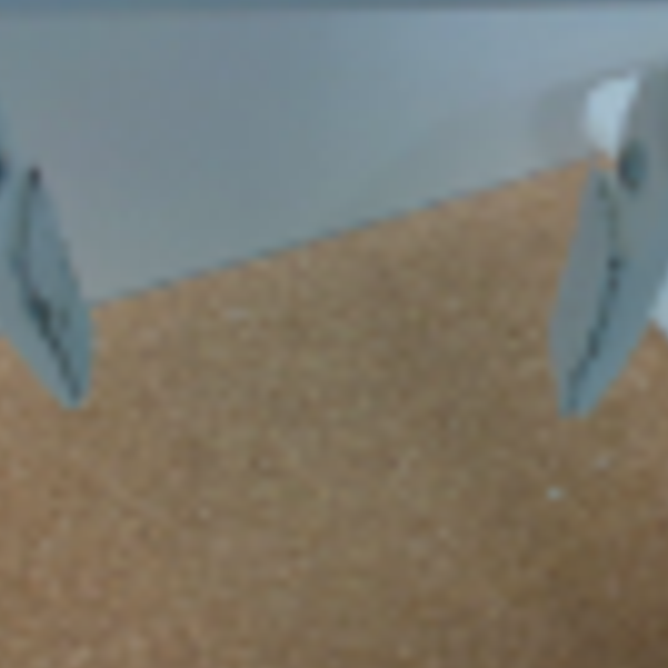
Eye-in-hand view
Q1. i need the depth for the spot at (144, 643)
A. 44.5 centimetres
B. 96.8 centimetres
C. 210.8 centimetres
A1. A.

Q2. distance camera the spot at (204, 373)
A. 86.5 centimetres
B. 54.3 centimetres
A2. B.

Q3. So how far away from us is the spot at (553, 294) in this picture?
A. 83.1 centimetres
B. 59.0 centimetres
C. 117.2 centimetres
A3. B.

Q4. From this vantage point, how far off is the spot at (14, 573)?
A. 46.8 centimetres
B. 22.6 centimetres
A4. A.

